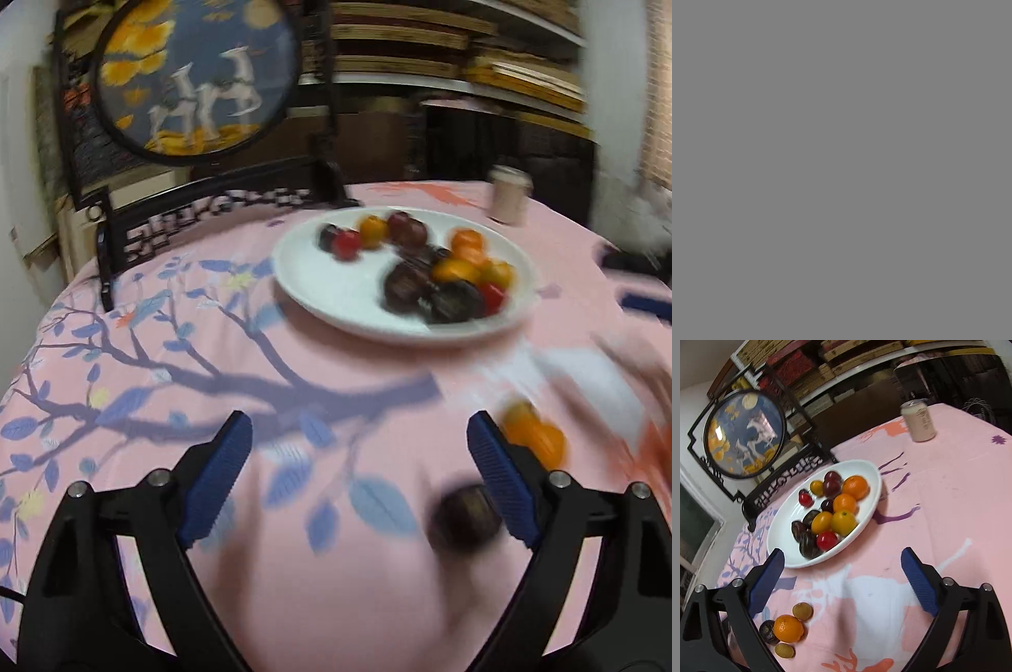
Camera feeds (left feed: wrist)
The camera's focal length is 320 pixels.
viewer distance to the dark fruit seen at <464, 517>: 4.7in.
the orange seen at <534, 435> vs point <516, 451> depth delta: 2.0in.
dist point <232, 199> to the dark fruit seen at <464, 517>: 17.9in.
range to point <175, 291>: 12.5in.
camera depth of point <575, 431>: 6.4in.
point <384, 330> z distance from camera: 7.8in.
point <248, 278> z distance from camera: 12.7in.
